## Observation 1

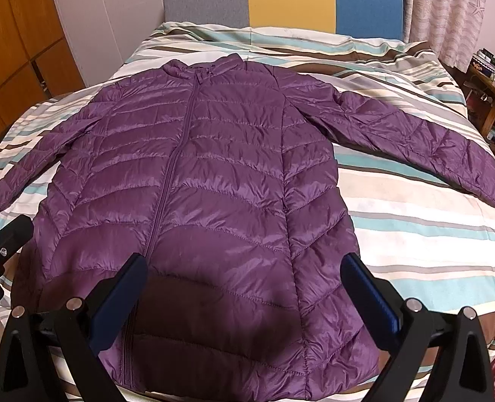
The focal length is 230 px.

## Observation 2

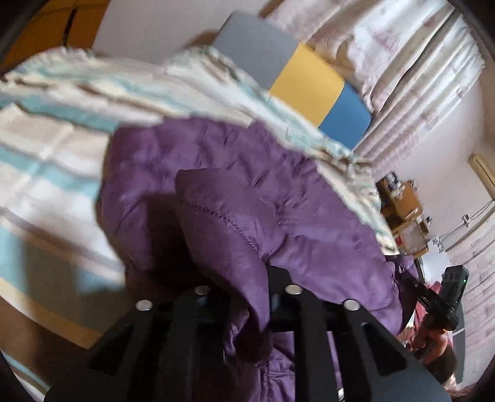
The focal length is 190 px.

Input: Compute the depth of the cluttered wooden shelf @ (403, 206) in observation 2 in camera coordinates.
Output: It's roughly 1.683 meters from the lens.
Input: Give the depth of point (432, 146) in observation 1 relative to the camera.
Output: Its depth is about 0.329 meters.
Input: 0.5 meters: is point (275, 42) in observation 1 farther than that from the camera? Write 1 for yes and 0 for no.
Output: 1
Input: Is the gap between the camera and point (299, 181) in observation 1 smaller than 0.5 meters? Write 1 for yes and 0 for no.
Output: 1
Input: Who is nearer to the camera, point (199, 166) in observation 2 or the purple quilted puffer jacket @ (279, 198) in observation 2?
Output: Point (199, 166) in observation 2.
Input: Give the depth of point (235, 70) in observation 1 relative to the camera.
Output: Somewhere near 0.444 meters.
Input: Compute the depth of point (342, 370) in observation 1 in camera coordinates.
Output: Looks like 0.156 meters.
